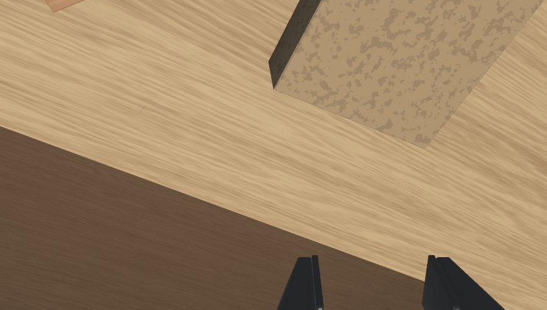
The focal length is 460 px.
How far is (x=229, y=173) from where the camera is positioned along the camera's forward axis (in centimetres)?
30.4

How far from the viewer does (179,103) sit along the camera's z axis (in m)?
0.270

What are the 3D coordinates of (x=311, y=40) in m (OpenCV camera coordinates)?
(0.018, -0.054, 0.217)

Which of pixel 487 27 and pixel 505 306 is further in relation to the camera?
pixel 505 306

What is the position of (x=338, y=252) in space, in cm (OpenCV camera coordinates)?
(24.3, 36.8, 174.6)

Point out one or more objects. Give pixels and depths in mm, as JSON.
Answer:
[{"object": "box", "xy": [394, 57], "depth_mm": 226}]

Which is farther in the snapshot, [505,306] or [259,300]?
[259,300]

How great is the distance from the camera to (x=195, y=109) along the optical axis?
27.3 cm

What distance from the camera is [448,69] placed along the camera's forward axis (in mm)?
233

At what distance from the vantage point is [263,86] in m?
0.268

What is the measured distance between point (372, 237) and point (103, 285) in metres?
1.617

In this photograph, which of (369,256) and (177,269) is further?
(177,269)

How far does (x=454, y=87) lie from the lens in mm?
240

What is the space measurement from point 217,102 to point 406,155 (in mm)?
130

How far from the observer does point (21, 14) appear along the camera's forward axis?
232mm

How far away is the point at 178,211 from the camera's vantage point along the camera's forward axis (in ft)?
5.086

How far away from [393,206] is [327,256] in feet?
4.808

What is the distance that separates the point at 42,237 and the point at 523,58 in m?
1.629
